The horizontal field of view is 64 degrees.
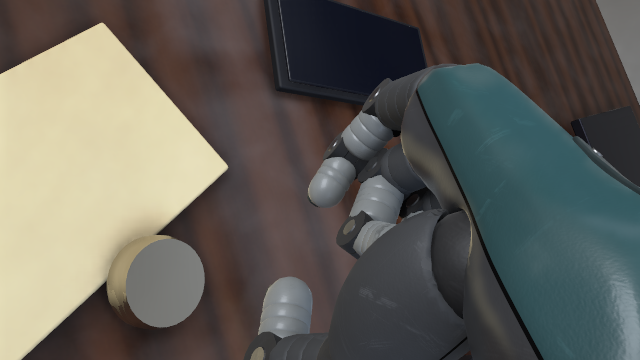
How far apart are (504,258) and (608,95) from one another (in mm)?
769

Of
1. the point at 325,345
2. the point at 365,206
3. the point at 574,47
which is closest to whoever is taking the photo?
the point at 325,345

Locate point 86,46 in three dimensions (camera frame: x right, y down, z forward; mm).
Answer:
(-128, -73, 279)

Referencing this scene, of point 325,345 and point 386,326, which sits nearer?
point 386,326

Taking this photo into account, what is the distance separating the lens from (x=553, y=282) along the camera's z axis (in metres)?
0.075

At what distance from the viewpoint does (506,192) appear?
91 mm

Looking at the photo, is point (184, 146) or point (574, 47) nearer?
point (184, 146)

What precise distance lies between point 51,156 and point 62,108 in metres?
0.027

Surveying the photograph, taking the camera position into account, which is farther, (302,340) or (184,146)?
(184,146)

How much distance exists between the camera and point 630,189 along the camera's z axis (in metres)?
0.089

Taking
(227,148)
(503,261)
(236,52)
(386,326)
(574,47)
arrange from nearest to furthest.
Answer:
(503,261)
(386,326)
(227,148)
(236,52)
(574,47)

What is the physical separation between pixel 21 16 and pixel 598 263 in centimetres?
30.0

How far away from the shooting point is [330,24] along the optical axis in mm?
403

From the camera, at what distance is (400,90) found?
0.157 metres

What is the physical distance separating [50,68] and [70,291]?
0.116 m

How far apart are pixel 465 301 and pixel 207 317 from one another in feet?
0.732

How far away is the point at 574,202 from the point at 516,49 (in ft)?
1.898

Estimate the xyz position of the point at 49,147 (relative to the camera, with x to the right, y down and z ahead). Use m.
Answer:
(-0.135, -0.016, 0.253)

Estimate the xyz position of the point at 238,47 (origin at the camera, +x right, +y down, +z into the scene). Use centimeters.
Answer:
(-5.7, -9.3, 35.5)

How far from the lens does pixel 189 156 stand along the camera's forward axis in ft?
0.975

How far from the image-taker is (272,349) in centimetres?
14.7

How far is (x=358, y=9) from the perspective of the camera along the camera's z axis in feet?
1.425

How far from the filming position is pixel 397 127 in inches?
6.81
